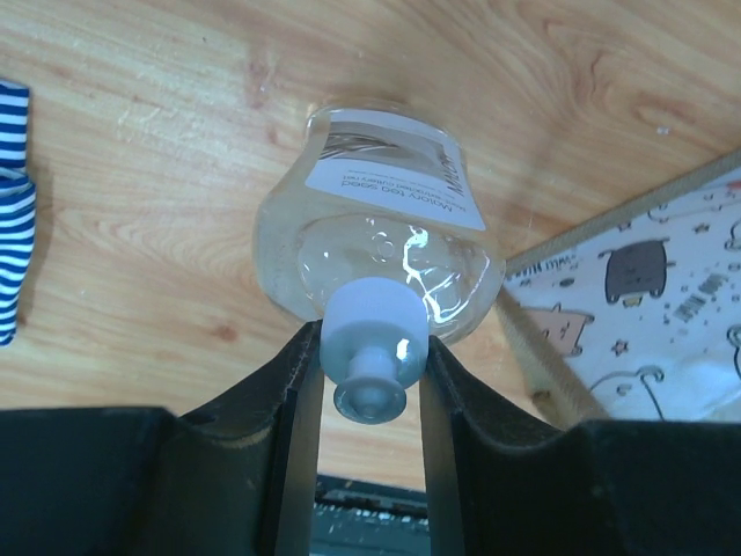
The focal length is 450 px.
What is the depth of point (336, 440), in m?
0.379
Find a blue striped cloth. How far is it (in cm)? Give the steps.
Pixel: (16, 188)
Edge pixels: (17, 85), (17, 305)
Span in pixels = 305 - 85 = 220 px
Physical span ≈ 12.9 cm
Depth = focal length * physical span / span in pixels = 450 * 12.9 / 220 = 26.4 cm
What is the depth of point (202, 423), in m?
0.068
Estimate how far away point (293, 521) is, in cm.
9.2
